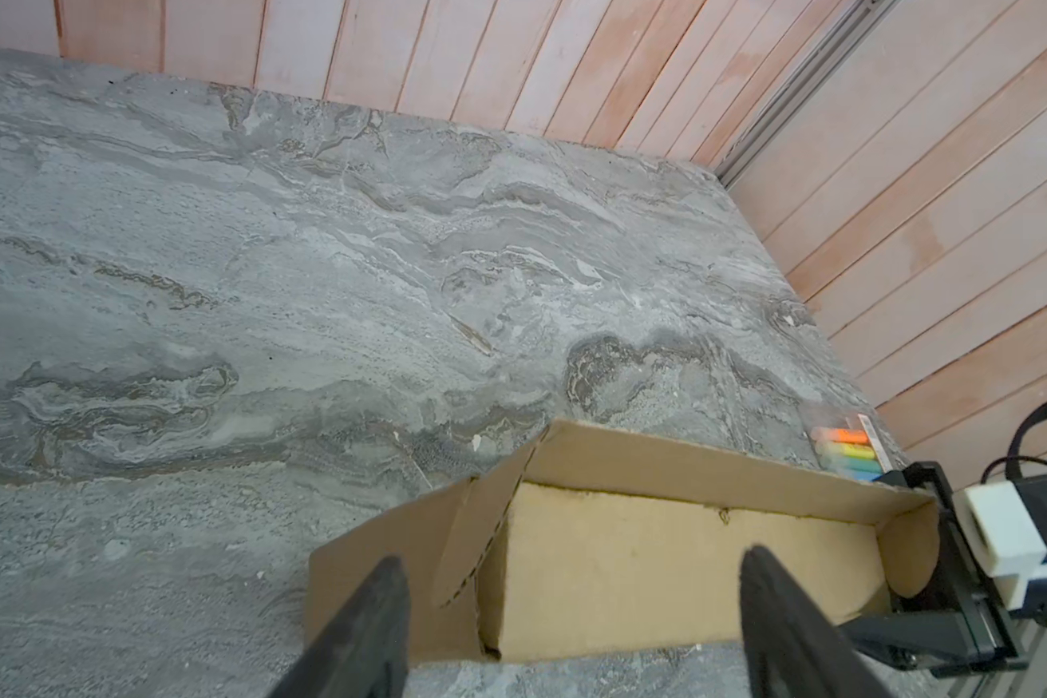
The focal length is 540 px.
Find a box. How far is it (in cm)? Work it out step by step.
Position in the image: (581, 552)
Opposite edges: (610, 428), (627, 649)
Span in pixels = √((627 - 610)² + (649 - 428)²) = 222 px
Actual span ≈ 7.5 cm
Depth = focal length × actual span / span in pixels = 540 × 7.5 / 222 = 18.2 cm
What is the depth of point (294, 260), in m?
0.434
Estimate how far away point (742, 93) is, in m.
0.884
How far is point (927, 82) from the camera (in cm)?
77.8
